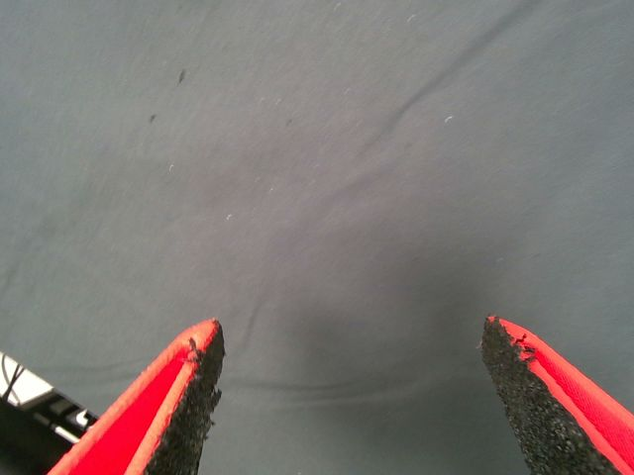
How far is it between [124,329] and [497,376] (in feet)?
0.56

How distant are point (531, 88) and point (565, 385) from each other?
12.7cm

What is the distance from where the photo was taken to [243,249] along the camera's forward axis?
0.18 meters

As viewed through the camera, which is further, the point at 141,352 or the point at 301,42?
the point at 141,352

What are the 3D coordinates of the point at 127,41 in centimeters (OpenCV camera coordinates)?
(-8.5, -9.0, 16.7)

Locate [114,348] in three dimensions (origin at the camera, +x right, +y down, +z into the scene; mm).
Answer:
(-104, 53, 192)

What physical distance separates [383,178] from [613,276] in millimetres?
105

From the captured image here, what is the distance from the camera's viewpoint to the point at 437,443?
0.585 feet

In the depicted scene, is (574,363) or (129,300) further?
(129,300)

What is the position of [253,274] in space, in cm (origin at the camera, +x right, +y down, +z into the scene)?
(-3.1, 1.4, 17.7)

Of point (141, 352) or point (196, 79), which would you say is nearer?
point (196, 79)

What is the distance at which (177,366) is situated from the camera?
76 mm

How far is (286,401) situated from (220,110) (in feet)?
0.46

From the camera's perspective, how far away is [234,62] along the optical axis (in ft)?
0.54

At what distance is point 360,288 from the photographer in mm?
172

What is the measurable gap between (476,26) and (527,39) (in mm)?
20

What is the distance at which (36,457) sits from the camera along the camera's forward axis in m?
0.43

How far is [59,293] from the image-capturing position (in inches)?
7.52

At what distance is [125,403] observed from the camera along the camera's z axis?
65 mm

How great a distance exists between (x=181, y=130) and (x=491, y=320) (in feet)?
0.48

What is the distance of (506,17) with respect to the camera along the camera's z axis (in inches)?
5.89
